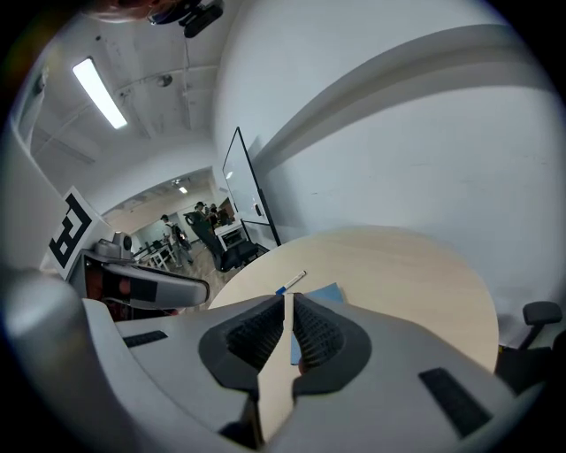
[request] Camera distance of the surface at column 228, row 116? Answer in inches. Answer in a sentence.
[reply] Relative to the camera, the surface at column 228, row 116 sits at a depth of 55.8 inches.
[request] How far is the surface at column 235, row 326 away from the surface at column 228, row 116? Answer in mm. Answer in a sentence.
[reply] Measured in 3D, the distance from the surface at column 235, row 326 to the surface at column 228, row 116 is 2210 millimetres.
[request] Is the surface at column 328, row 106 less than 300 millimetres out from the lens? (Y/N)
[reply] N
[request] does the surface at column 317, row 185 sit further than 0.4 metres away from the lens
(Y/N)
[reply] Y
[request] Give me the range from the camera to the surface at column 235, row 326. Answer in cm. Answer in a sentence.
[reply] The depth of the surface at column 235, row 326 is 5.5 centimetres.
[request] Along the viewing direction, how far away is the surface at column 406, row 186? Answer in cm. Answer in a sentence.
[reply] The surface at column 406, row 186 has a depth from the camera of 49.1 centimetres.
